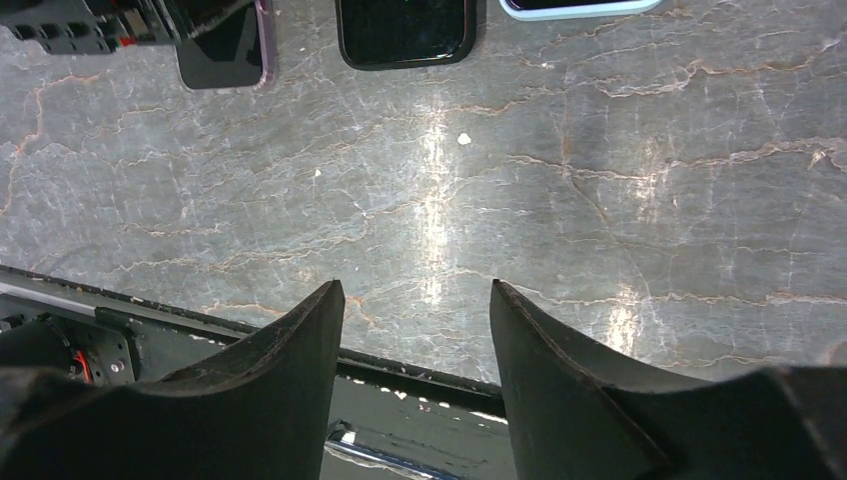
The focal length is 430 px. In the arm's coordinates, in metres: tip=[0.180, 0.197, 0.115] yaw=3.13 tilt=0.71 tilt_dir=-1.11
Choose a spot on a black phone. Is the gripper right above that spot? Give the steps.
Black phone: at (228, 59)
Spot straight below the gripper: (486, 225)
Gap right in the image ~ -0.163 m
Gap up in the image ~ 0.096 m
Image right, in the arm's axes = (cos(yaw), sin(yaw)) = (cos(3.13), sin(3.13)) = (-1.000, 0.012)
Image up, in the arm's axes = (-sin(yaw), cos(yaw)) = (-0.012, -1.000)
Move = gap right * image right + gap up * image up = -0.163 * (-1.000, 0.012) + 0.096 * (-0.012, -1.000) = (0.162, -0.098) m
New position = tip + move = (0.180, 0.197) + (0.162, -0.098) = (0.342, 0.099) m
Distance to move = sqrt(0.162**2 + (-0.098)**2) = 0.189 m
Lined up (within 0.02 m)? 0.189 >= 0.02, so no
